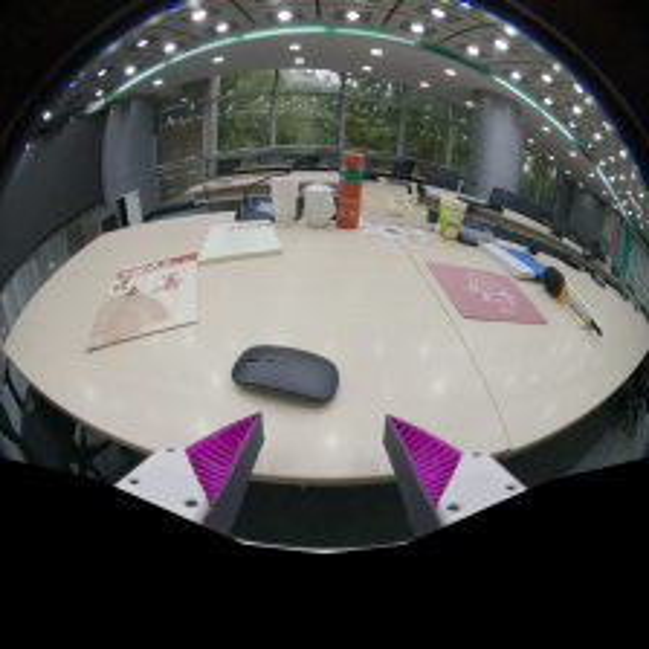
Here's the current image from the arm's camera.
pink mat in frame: 1
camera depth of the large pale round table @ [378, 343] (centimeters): 31.7
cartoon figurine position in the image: can't see any cartoon figurine
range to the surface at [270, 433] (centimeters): 21.3
